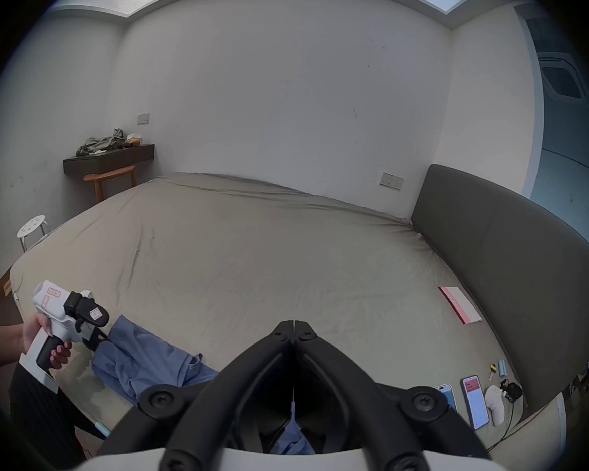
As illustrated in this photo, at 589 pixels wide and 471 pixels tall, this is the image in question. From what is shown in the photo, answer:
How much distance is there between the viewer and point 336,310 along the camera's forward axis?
0.466 meters

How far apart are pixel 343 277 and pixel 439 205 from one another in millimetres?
908

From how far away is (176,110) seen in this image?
1.151m

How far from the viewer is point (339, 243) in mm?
793

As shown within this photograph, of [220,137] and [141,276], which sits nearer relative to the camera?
[141,276]

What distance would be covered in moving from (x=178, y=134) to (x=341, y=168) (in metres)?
1.335

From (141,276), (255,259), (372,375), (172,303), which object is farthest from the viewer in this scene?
(255,259)

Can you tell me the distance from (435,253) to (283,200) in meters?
0.966

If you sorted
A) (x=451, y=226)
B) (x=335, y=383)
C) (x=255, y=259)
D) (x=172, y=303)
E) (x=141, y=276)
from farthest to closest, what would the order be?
(x=451, y=226) → (x=255, y=259) → (x=141, y=276) → (x=172, y=303) → (x=335, y=383)

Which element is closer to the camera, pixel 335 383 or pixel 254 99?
pixel 335 383

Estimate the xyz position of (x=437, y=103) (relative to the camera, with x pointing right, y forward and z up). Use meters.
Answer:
(1.053, 0.925, 0.995)

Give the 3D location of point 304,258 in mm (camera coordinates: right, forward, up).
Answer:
(34, 653, -78)

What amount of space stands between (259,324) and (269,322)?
0.024 meters

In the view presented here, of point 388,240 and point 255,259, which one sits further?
point 388,240

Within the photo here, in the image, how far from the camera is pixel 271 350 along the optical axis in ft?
0.249

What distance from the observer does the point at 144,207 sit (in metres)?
0.752

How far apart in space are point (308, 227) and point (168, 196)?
0.787m

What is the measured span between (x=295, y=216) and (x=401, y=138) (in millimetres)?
974

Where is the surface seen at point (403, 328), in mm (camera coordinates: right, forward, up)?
(304, 432, -257)

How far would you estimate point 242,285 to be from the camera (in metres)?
0.485

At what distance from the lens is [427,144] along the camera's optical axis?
1.090 m

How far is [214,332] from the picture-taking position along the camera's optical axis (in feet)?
1.135

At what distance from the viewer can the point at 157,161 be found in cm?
136.3
